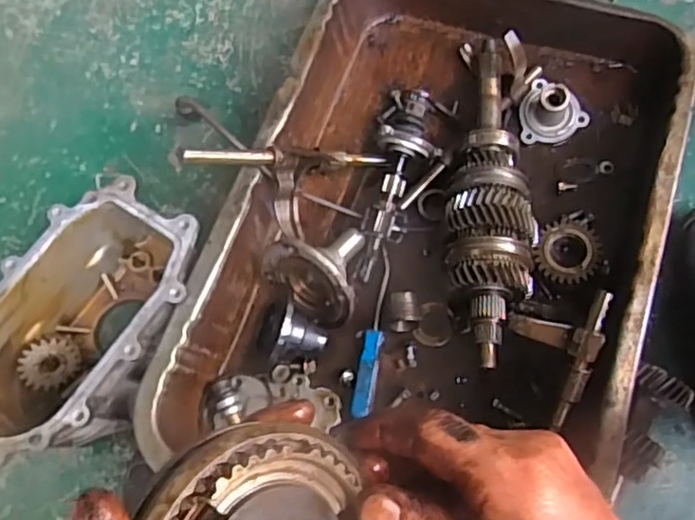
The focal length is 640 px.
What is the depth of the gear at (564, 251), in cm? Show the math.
Endpoints: (568, 217), (568, 286)
Physical size ~ 7.8 cm
Size in the image = 286 - 217 = 69 px
Depth = focal length * physical size / size in the image = 640 * 7.8 / 69 = 72.3 cm
